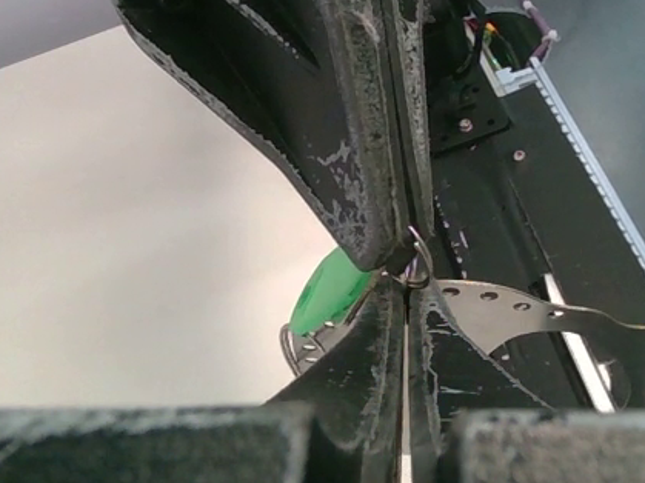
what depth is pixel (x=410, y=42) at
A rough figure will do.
11cm.
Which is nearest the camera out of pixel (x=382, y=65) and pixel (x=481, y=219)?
Pixel (x=382, y=65).
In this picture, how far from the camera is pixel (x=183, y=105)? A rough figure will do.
68cm.
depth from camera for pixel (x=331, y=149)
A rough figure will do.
12cm.
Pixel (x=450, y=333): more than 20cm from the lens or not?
Nope.
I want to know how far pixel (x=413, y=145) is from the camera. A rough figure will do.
11cm.
